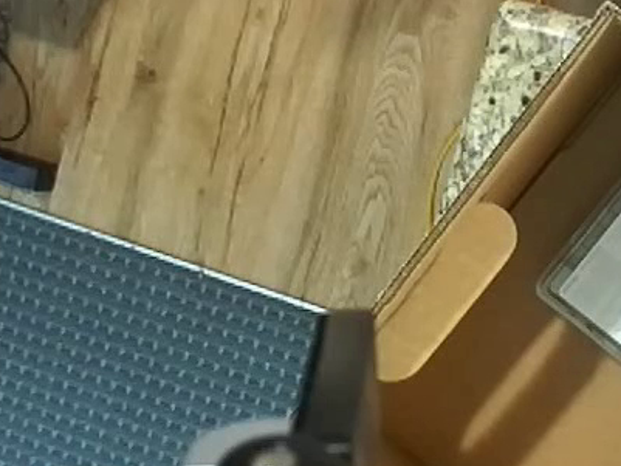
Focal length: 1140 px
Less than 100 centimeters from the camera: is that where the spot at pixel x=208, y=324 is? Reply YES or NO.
NO.

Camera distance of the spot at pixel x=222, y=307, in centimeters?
163.8 centimeters.

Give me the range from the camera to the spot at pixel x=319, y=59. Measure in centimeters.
168.2 centimeters.

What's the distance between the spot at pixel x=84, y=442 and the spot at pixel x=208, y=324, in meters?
0.270 meters.

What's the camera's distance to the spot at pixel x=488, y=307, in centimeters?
73.2 centimeters.

